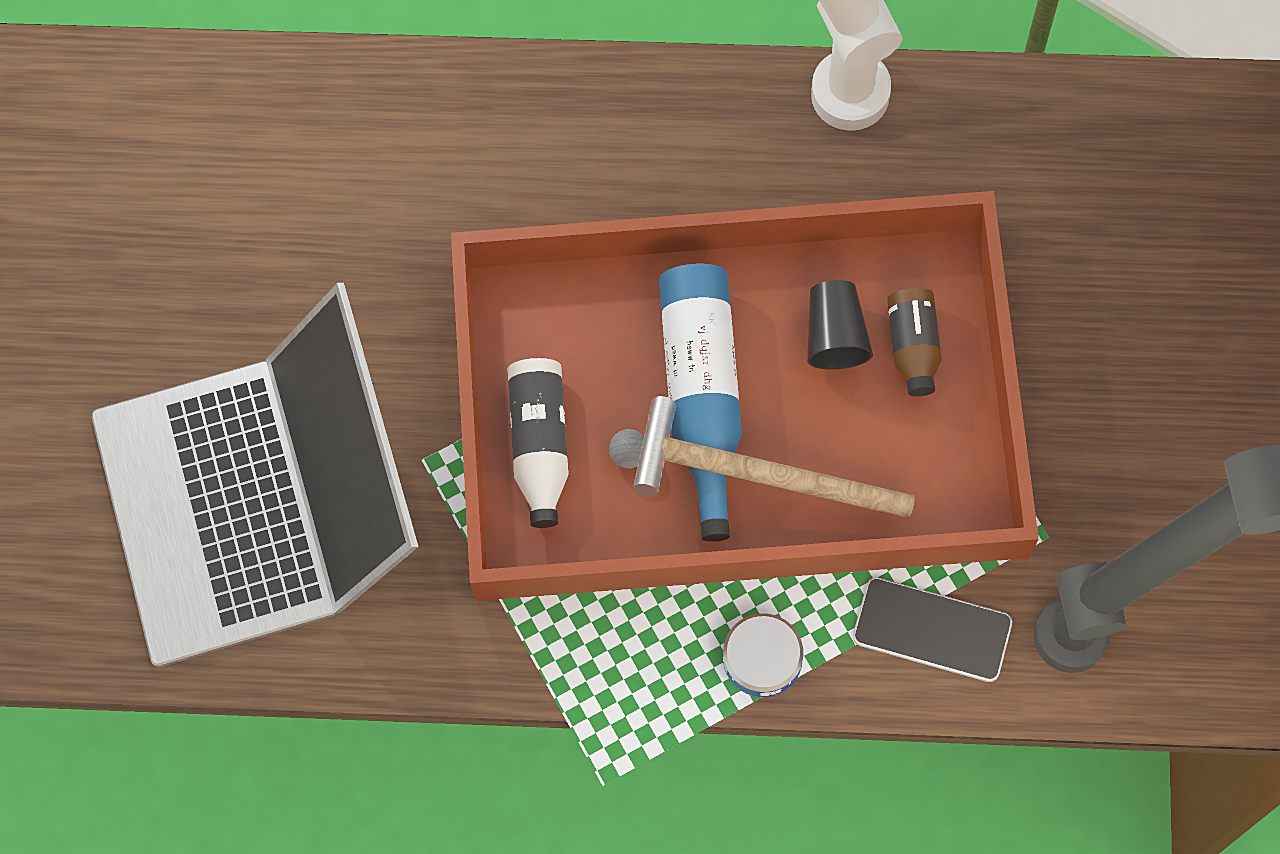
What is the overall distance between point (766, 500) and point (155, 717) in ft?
3.90

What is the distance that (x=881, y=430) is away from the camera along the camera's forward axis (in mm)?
2774

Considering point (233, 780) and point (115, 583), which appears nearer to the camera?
point (115, 583)

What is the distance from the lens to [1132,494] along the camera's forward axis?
2.75 meters

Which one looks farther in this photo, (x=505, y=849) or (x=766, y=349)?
(x=505, y=849)

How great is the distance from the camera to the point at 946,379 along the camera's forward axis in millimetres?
2791

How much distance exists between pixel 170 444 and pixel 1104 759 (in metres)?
1.44

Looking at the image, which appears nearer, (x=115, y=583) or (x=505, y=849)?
(x=115, y=583)

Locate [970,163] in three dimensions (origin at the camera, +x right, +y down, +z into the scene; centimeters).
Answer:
(37.6, -30.0, 287.6)

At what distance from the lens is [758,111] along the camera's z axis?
2903mm

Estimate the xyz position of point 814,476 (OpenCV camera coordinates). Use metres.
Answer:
(0.186, 0.053, 2.691)

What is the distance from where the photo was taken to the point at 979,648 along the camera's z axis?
268.8 centimetres

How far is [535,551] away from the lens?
8.987 feet

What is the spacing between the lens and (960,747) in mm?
3509

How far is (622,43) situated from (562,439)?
1.657 ft

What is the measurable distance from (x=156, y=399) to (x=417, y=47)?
1.692 feet

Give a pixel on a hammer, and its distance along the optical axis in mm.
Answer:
[749,468], 2686 mm

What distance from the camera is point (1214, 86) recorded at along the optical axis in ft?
9.51
